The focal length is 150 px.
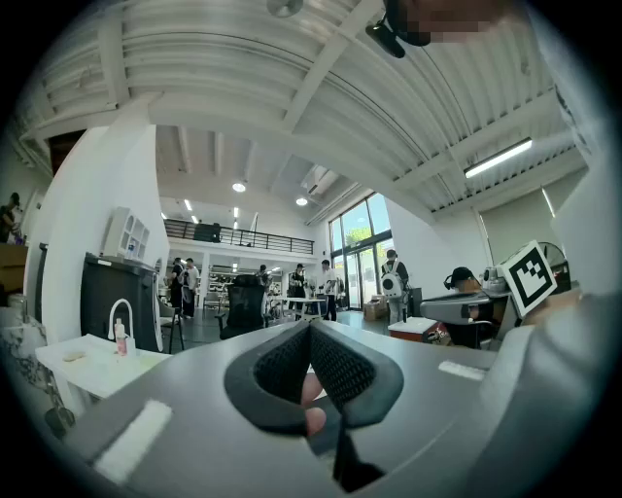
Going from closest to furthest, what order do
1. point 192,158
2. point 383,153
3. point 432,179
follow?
point 383,153 → point 432,179 → point 192,158

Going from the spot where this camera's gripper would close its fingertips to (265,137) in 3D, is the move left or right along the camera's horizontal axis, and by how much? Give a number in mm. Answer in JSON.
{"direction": "left", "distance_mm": 434}

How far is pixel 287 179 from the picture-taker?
5.704 meters

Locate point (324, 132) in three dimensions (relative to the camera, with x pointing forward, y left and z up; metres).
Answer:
(1.337, -0.146, 1.253)

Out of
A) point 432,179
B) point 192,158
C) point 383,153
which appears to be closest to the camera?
point 383,153

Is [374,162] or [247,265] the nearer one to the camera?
[374,162]

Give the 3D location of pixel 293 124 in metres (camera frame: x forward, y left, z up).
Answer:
(1.122, 0.164, 1.168)

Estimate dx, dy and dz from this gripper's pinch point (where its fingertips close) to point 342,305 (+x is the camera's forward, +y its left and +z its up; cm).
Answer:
(532.9, -124.2, -218.5)

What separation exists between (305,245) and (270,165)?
3.881 metres

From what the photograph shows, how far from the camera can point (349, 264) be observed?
573.5 centimetres

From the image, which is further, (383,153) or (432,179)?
(432,179)

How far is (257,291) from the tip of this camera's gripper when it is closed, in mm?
2015

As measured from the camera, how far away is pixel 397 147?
1.460 metres

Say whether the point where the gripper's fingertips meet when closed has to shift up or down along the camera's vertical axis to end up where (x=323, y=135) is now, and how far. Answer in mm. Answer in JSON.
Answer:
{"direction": "up", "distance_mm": 1298}

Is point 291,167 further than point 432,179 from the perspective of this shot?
Yes

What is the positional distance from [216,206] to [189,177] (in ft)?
5.662

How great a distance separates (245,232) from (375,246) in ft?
17.200

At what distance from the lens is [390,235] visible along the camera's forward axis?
4.375 meters

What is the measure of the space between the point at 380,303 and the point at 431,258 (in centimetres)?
184.2

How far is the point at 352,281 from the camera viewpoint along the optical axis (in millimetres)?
5484

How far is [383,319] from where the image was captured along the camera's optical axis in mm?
3540

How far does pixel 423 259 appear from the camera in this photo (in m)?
3.182

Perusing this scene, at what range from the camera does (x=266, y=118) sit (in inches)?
42.15

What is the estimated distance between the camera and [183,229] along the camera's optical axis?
4.636 meters

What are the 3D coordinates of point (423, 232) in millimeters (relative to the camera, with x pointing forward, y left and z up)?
(3248, -2923, 410)

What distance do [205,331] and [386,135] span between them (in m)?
4.321

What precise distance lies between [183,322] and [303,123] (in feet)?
14.399
